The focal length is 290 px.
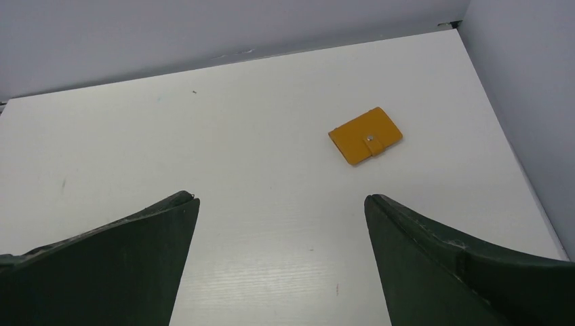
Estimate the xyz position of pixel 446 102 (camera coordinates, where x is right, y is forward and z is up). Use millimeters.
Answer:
(293, 528, 107)

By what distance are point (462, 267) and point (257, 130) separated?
52.2cm

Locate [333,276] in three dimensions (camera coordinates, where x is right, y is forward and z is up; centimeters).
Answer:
(7.1, 42.8, -16.7)

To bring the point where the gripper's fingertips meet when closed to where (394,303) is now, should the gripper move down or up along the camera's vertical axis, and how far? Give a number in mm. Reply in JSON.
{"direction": "down", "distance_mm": 36}

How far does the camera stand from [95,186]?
1.899ft

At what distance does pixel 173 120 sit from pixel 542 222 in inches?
26.24

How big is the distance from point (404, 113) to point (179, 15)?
18.81 inches

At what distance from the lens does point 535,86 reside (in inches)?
17.41

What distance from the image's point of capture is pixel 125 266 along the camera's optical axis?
0.083 meters

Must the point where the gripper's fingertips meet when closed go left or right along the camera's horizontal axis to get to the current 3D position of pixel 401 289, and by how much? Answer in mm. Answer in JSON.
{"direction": "right", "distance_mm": 44}

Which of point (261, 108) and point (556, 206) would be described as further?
point (261, 108)

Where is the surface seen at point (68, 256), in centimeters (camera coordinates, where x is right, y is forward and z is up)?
(-4.9, 6.5, -2.1)

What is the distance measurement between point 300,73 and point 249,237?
357 millimetres

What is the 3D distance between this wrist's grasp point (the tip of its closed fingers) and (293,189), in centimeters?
35.4

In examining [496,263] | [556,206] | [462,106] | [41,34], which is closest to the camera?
[496,263]

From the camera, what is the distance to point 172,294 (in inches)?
4.70

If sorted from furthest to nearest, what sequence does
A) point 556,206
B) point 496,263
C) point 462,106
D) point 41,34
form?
point 41,34
point 462,106
point 556,206
point 496,263

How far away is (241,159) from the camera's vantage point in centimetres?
54.9

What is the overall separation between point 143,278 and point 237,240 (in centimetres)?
39.5

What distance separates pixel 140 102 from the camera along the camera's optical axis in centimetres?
66.8

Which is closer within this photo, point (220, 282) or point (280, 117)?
point (220, 282)

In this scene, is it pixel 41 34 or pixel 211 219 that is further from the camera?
pixel 41 34

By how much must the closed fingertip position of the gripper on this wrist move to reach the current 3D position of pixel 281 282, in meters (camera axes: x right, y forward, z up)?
(-0.004, 0.287, -0.161)

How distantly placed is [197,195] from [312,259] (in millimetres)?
233

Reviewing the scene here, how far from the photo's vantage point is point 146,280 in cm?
9.6

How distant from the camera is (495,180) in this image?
0.449 meters

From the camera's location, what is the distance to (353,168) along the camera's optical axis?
1.643ft
